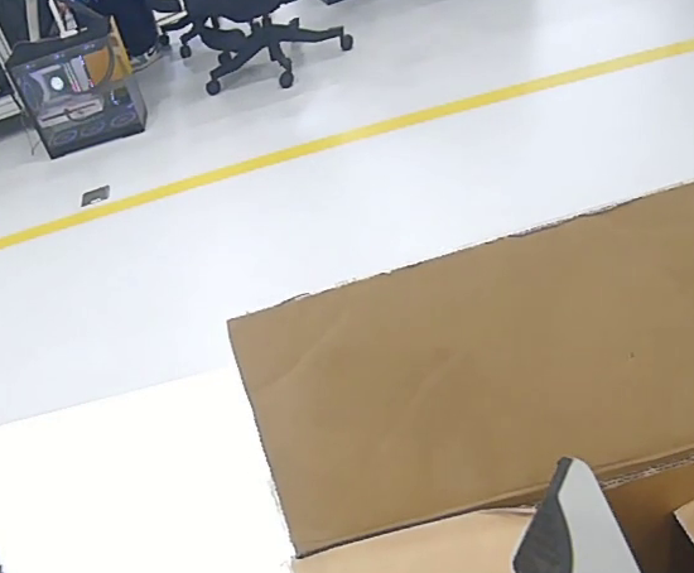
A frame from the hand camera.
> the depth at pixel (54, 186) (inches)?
98.3
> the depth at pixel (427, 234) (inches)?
72.7
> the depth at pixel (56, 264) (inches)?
79.8
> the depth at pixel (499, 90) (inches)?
97.6
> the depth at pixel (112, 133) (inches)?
108.3
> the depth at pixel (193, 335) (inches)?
64.2
